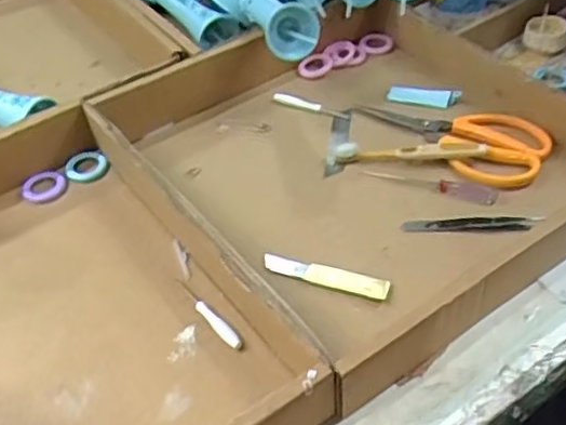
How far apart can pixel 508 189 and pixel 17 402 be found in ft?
1.38

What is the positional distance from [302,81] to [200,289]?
0.29 meters

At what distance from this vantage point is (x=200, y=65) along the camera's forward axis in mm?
689

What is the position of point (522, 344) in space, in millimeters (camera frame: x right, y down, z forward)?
(175, 96, 484)

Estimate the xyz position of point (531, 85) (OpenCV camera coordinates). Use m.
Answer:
(0.238, -0.121, 0.649)

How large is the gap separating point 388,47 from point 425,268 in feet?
1.10

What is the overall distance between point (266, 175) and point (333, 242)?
102mm

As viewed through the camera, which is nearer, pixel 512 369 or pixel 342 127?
pixel 512 369

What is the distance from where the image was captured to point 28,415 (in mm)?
465

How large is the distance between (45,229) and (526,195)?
1.355ft

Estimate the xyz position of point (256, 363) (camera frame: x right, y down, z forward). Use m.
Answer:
(-0.019, 0.108, 0.487)

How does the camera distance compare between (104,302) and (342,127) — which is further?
(342,127)

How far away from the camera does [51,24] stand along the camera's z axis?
0.88 m

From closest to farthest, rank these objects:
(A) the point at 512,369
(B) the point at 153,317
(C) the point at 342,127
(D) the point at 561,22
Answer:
(A) the point at 512,369, (B) the point at 153,317, (C) the point at 342,127, (D) the point at 561,22

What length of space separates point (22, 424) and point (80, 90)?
0.40m

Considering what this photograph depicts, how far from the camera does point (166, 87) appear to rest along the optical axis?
68.7cm

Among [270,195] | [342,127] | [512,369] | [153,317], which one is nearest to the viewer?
[512,369]

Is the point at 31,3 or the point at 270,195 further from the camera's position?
the point at 31,3

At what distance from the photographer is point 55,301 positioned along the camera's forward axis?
1.773ft

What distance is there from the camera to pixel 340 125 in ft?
2.20

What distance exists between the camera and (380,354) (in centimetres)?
43.2

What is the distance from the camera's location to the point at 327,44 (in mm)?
763

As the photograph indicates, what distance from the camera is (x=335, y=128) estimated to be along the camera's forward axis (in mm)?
669
